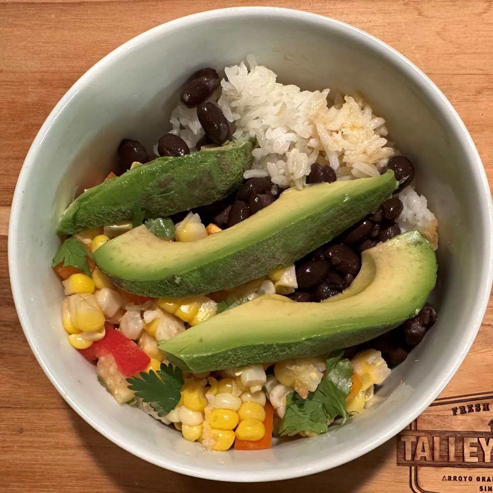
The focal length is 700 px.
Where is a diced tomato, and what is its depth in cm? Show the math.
Position in the image: (118, 352)
Endpoints: (93, 342), (148, 364)
Apparent size = √((148 - 93)² + (364 - 342)²) = 59 px
Physical size ≈ 1.9 cm
Distance from the camera = focal length × physical size / apparent size = 700 × 1.9 / 59 = 22.5 cm
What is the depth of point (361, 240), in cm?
22.8
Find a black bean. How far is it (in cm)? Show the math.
Position in the image: (213, 122)
Endpoints: (201, 103), (225, 141)
Apparent size = √((225 - 201)² + (141 - 103)²) = 45 px
Physical size ≈ 1.5 cm
Distance from the camera = focal length × physical size / apparent size = 700 × 1.5 / 45 = 23.3 cm
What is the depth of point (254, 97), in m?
0.231
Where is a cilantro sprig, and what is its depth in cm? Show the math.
Position in the image: (320, 400)
Endpoints: (282, 434), (351, 365)
Apparent size = √((351 - 282)² + (434 - 365)²) = 98 px
Physical size ≈ 3.1 cm
Distance from the camera = focal length × physical size / apparent size = 700 × 3.1 / 98 = 22.1 cm
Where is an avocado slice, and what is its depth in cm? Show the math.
Position in the image: (242, 242)
Endpoints: (114, 281), (395, 187)
Apparent size = √((395 - 114)² + (281 - 187)²) = 296 px
Physical size ≈ 9.0 cm
Distance from the camera = focal length × physical size / apparent size = 700 × 9.0 / 296 = 21.3 cm
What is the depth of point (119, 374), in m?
0.224
